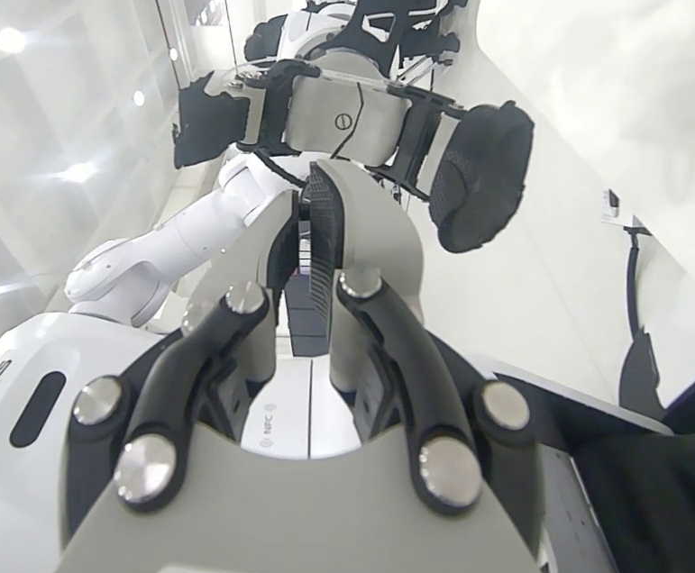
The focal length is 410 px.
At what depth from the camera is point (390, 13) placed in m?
0.22

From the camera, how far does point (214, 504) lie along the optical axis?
0.06 meters

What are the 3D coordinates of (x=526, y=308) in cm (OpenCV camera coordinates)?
(80.2, 6.3, 200.8)

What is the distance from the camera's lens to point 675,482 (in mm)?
641

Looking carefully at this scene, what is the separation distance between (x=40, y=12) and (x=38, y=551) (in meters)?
5.75

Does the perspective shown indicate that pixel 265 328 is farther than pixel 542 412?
No

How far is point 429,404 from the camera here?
0.245 ft

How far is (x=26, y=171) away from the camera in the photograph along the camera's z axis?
4.03 m

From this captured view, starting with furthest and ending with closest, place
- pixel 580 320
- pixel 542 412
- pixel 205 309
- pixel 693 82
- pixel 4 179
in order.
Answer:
pixel 4 179, pixel 580 320, pixel 542 412, pixel 693 82, pixel 205 309

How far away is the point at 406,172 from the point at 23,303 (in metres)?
5.74

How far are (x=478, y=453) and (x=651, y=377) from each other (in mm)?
889

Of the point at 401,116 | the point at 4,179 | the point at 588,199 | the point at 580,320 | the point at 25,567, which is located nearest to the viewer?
the point at 401,116

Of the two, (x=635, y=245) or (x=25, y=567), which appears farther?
(x=635, y=245)

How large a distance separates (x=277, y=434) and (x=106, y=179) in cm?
604.5

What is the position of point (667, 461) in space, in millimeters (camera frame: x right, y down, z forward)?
(413, 210, 655)

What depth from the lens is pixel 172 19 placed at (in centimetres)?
552.7

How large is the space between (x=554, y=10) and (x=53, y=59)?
224.85 inches

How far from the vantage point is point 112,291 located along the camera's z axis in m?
0.54

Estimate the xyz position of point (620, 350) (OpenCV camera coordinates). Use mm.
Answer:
(835, 163, 1440)

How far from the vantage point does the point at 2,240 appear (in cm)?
400.1

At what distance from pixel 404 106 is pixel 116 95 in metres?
6.43

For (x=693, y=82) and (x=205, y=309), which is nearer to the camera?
(x=205, y=309)

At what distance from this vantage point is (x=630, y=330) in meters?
1.38
